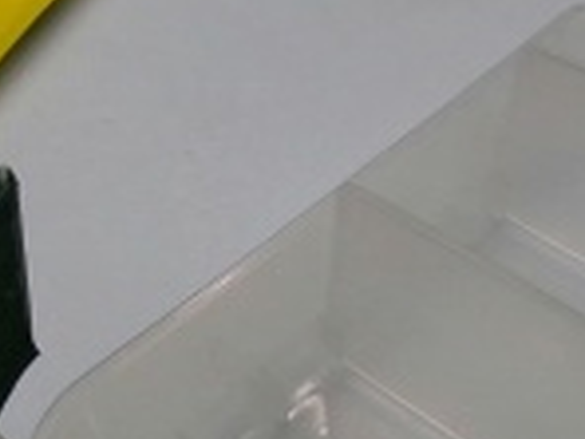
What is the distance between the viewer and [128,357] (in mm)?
169

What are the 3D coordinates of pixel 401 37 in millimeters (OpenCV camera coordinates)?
(43, -73, 340)

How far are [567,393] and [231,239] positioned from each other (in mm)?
120

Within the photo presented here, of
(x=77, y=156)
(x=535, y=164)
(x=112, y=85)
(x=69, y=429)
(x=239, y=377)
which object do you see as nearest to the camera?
(x=69, y=429)

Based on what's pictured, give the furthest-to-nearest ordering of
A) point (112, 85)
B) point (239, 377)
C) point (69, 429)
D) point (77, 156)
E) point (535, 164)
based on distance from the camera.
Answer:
point (112, 85) → point (77, 156) → point (535, 164) → point (239, 377) → point (69, 429)

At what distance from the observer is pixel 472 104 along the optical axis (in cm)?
23.2

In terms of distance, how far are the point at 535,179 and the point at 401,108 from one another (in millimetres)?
71

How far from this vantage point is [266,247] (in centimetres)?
18.7

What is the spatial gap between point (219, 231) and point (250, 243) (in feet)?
0.037

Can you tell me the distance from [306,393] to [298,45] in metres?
0.163

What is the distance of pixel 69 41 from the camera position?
344mm

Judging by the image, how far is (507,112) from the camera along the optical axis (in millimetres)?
245

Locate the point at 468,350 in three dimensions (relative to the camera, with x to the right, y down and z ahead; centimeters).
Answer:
(3.8, 2.8, 18.8)

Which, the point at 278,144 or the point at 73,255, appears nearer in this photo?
the point at 73,255

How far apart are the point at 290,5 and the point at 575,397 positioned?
23.3 centimetres

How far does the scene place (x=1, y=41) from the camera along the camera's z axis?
0.324 meters

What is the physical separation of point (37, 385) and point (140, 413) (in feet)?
0.199

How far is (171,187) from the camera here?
11.03 inches

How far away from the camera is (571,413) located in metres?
0.176

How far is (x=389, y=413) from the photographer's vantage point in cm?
21.8

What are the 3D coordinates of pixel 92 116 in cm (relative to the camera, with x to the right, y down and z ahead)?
(-7.2, -3.7, 30.8)

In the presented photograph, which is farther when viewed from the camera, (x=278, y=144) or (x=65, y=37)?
(x=65, y=37)

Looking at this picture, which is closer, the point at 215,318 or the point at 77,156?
the point at 215,318
